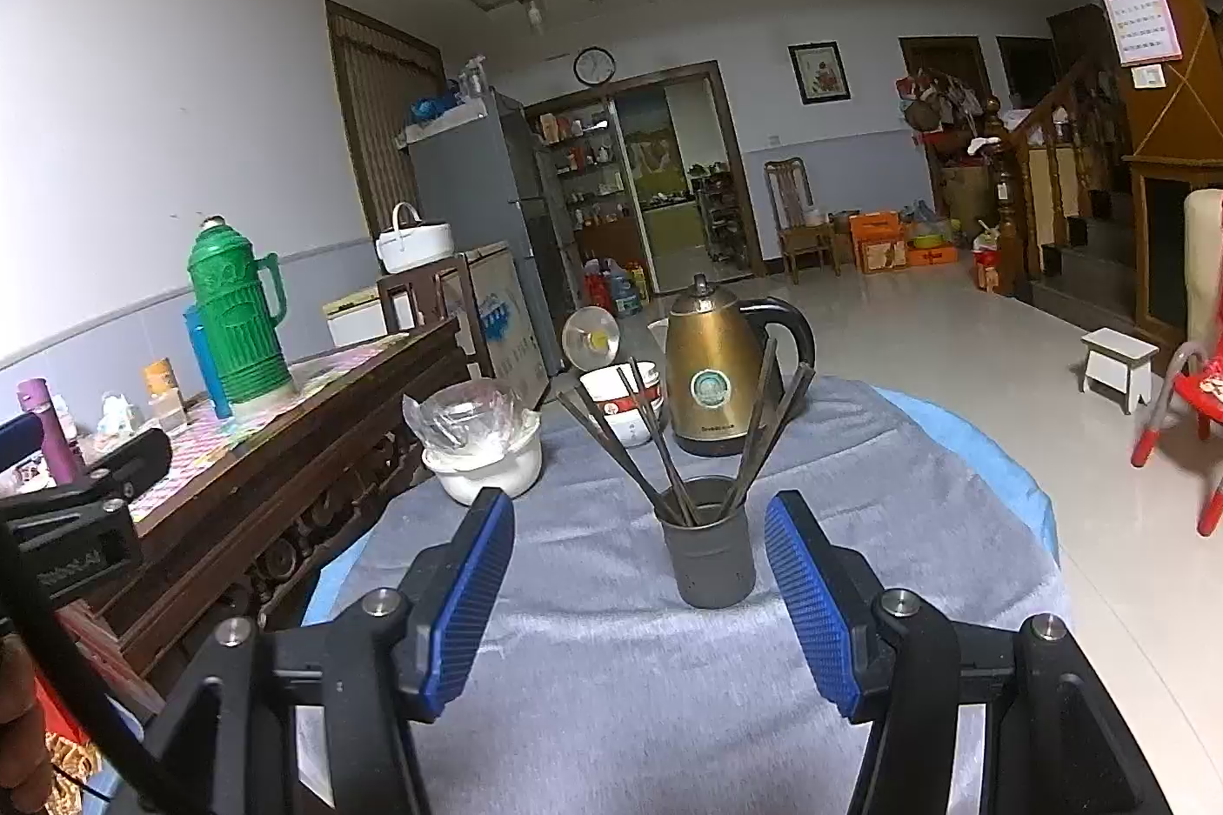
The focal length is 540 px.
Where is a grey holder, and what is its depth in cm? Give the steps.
Position in the image: (714, 570)
Opposite edges: (667, 549), (749, 537)
Apparent size = sqrt((749 - 667)**2 + (549 - 537)**2) = 83 px
Real size ~ 7.0 cm
Distance = focal length * real size / apparent size = 540 * 7.0 / 83 = 45.5 cm
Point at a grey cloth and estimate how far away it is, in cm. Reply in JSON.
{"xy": [627, 731], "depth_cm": 33.2}
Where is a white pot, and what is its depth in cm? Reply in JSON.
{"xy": [419, 243], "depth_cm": 197.1}
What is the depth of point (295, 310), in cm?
186.9
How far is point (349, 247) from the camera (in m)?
2.32
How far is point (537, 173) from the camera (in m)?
3.55
